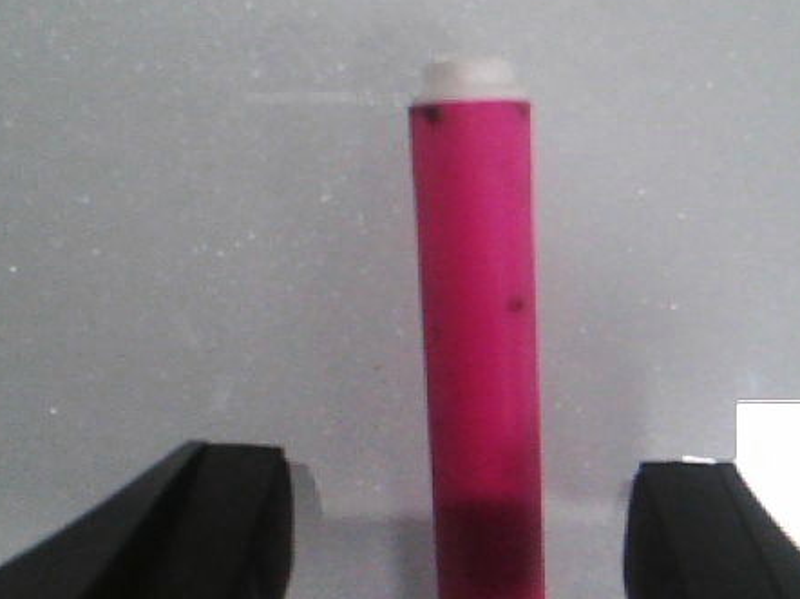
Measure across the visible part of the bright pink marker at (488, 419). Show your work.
Physical size ≈ 1.5 cm
Edges: (429, 422), (538, 418)
Size in pixels = √((538 - 429)² + (422 - 418)²) = 109 px
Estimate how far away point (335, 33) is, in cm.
12.0
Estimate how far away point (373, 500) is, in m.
0.132
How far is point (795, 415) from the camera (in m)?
0.135
